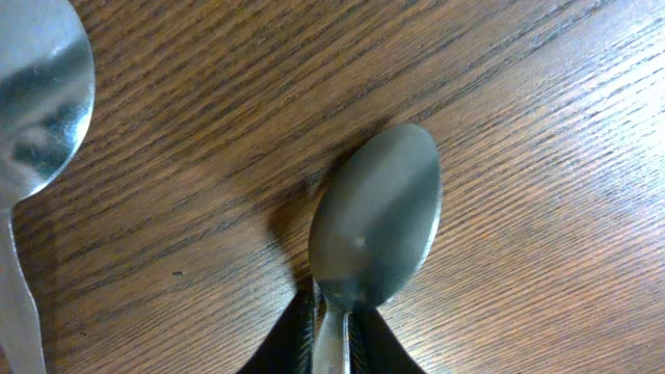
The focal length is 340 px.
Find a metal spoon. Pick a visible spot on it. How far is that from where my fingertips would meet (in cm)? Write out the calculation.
Where the fingertips would meet: at (330, 307), depth ≈ 9.5 cm
Metal spoon: at (375, 223), depth ≈ 7.9 cm
Ahead = object depth - fingertip depth = 7.9 - 9.5 = -1.6 cm
Right of the fingertips ≈ 1.1 cm
Down from the fingertips ≈ -2.5 cm
Total distance = √(ahead² + right² + down²) = √((-1.6)² + 1.1² + (-2.5)²) = 3.2 cm
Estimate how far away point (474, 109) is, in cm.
7.7
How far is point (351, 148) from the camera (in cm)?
8.0
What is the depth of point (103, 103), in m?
0.07
